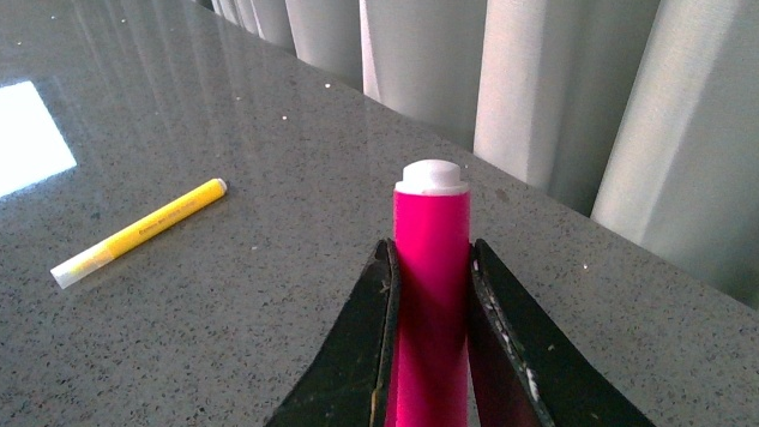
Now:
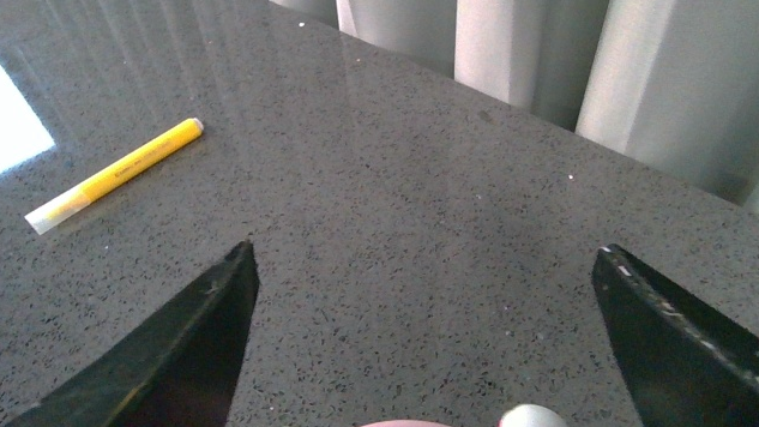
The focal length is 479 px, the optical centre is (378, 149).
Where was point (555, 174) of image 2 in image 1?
[570, 262]
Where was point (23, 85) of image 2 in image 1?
[61, 130]
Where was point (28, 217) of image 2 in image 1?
[53, 271]
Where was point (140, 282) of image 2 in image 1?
[155, 347]
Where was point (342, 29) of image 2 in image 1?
[366, 93]
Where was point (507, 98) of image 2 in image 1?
[525, 178]
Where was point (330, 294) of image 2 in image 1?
hidden
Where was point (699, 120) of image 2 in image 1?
[717, 219]
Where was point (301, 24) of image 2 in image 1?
[327, 85]
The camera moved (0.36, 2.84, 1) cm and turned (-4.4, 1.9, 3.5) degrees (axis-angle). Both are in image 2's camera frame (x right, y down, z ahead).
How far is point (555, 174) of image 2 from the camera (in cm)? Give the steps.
Same point in image 1: (570, 262)
Lens distortion: small
With the camera's turn undone = (570, 262) rotated by (4.4, -1.9, -3.5) degrees = (555, 212)
Parallax in y = 212 - 174 = 38 px
Pixels from centre = 212 - 149 = 63 px
Depth = (focal length * move down - pixels from centre * move ahead) / parallax = (479 * 2.84 - 63 * 1) / 38 = (1360.36 - 63) / 38 = 1297.36 / 38 = 34.1 cm
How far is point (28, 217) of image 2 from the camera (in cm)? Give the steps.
Same point in image 1: (53, 271)
Lens distortion: small
With the camera's turn undone = (53, 271) rotated by (4.4, -1.9, -3.5) degrees = (43, 255)
Parallax in y = 255 - 217 = 38 px
Pixels from centre = 255 - 149 = 106 px
Depth = (focal length * move down - pixels from centre * move ahead) / parallax = (479 * 2.84 - 106 * 1) / 38 = (1360.36 - 106) / 38 = 1254.36 / 38 = 33.0 cm
